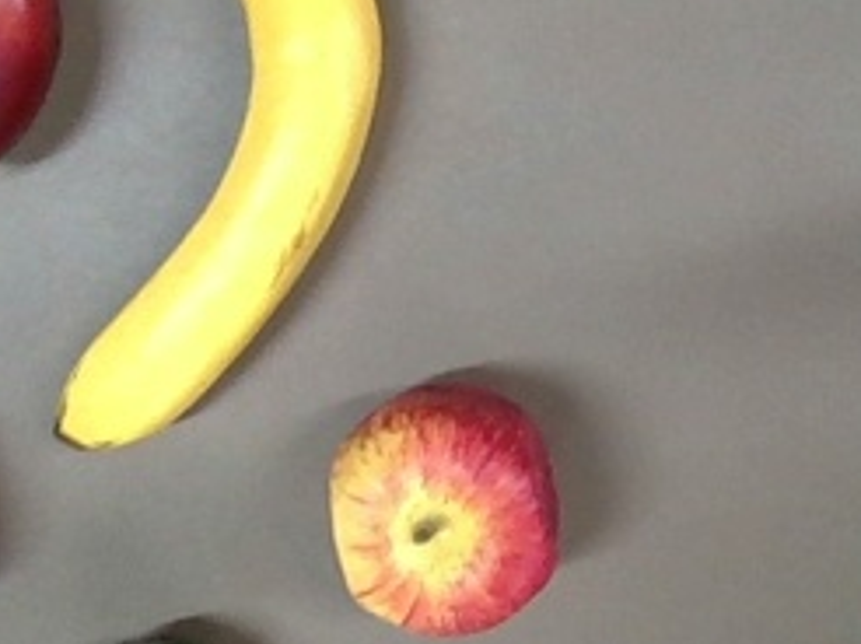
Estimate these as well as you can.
Operator: Sorting the apple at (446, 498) and the banana by pixel x in descending order, which comes first, the apple or the banana?
A) the apple
B) the banana
Robot: A)
Operator: If a grasp were aimed at the exact centre of this view, on which side of the gripper would the banana be, right or left?
A) left
B) right
Robot: A)
